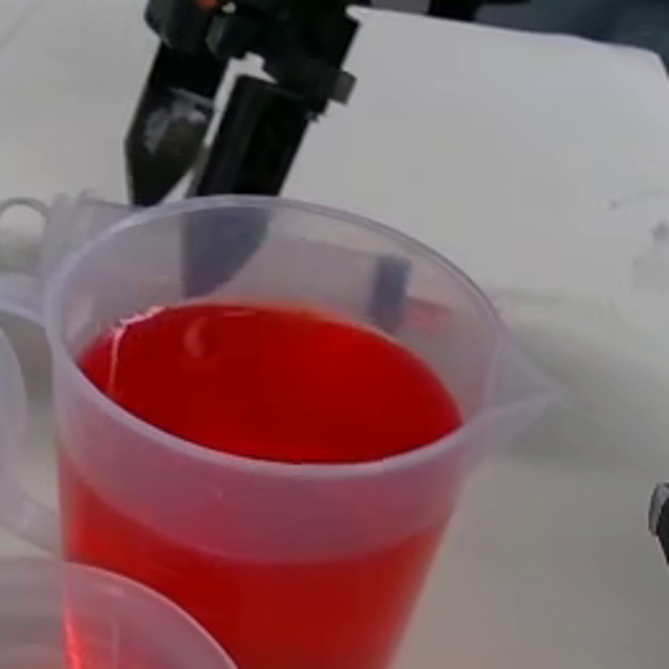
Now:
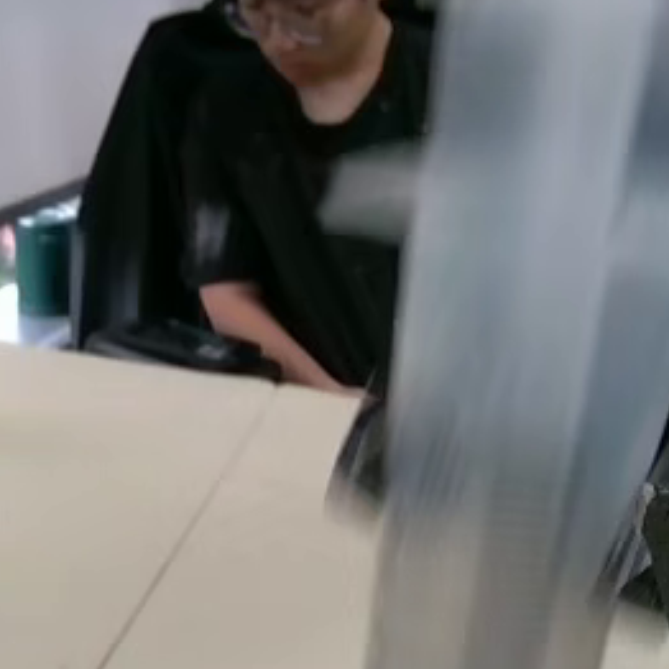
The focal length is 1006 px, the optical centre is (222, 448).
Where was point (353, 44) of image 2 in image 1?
out of view
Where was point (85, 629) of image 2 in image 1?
out of view
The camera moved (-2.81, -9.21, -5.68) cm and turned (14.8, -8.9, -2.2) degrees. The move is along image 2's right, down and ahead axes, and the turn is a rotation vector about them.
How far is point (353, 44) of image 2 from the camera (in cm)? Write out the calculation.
Match in image 1: out of view, so can't triangulate
Depth by eye: about 103.5 cm
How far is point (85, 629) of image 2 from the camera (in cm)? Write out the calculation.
Match in image 1: out of view, so can't triangulate
Depth by eye: about 49.3 cm
